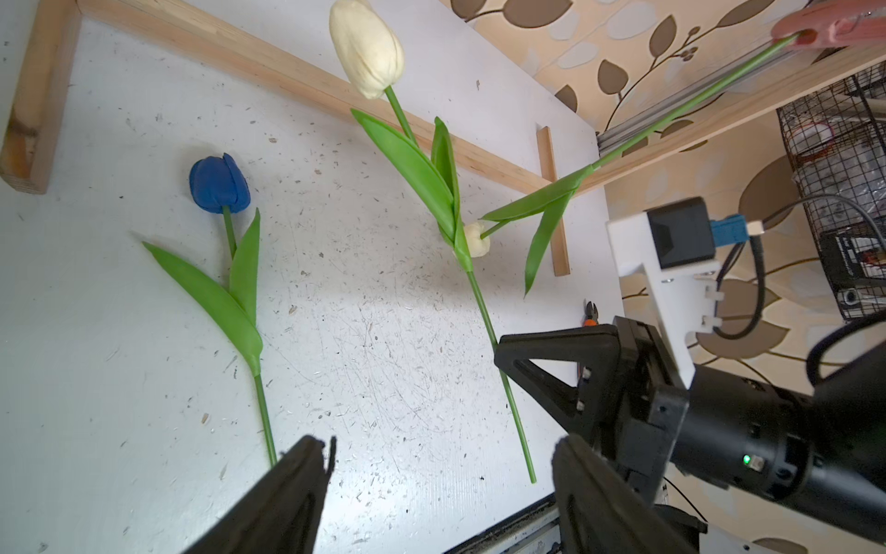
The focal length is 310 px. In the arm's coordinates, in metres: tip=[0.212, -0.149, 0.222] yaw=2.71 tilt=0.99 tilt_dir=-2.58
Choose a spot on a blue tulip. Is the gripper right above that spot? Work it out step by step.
Blue tulip: at (218, 184)
Spot straight below the gripper: (276, 406)
Offset right in the picture ≈ -0.069 m
Offset up in the picture ≈ 0.154 m
Picture right, in the arm's axes = (cos(yaw), sin(yaw)) = (cos(2.71), sin(2.71)) = (-0.908, 0.418)
Picture up, in the arm's axes = (-sin(yaw), cos(yaw)) = (-0.418, -0.908)
Move = offset right × picture right + offset up × picture up = -0.069 × (-0.908, 0.418) + 0.154 × (-0.418, -0.908) = (-0.002, -0.169) m
New position = tip + move = (0.212, -0.149) + (-0.002, -0.169) = (0.210, -0.318) m
Distance to move = √((-0.002)² + (-0.169)²) = 0.169 m
Lined up (within 0.02 m)? 0.169 ≥ 0.02, so no
